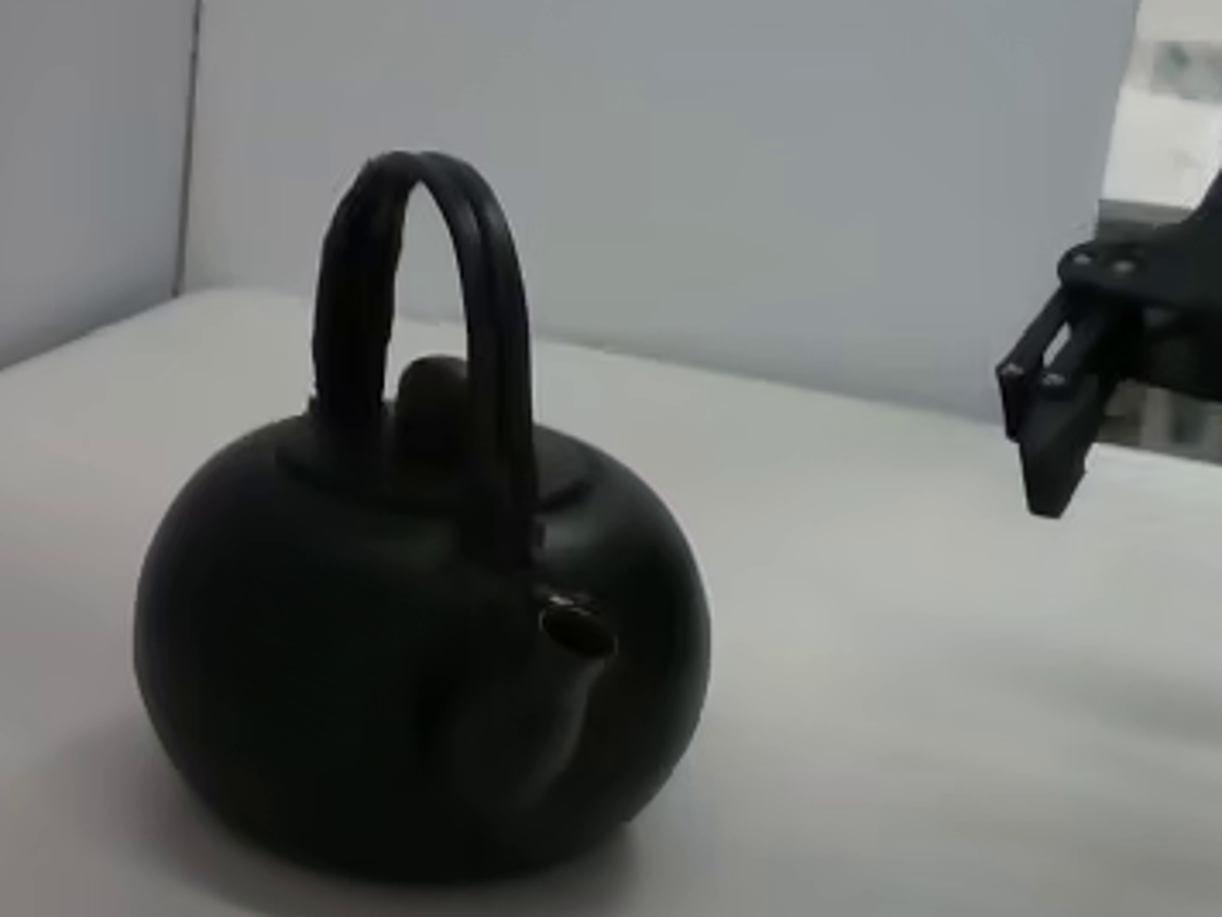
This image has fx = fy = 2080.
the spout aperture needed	2.2 cm.
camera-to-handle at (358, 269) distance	47.2 cm.
